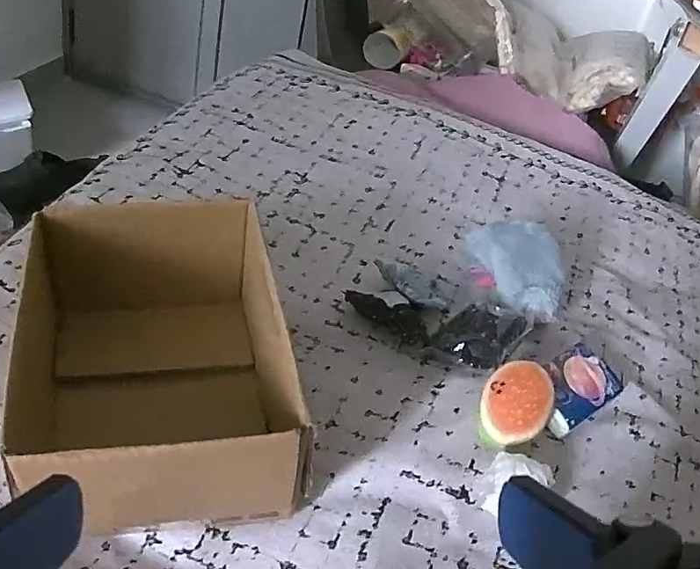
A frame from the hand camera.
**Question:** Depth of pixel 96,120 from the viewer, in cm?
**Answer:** Approx. 154.4 centimeters

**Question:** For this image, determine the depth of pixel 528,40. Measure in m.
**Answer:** Approx. 0.957 meters

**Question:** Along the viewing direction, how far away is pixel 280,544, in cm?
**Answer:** Approx. 36.8 centimeters

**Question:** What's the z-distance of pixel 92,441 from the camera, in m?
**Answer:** Approx. 0.388 meters

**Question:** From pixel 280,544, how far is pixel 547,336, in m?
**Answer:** Approx. 0.286 meters

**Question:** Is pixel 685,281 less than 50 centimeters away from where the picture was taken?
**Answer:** Nope

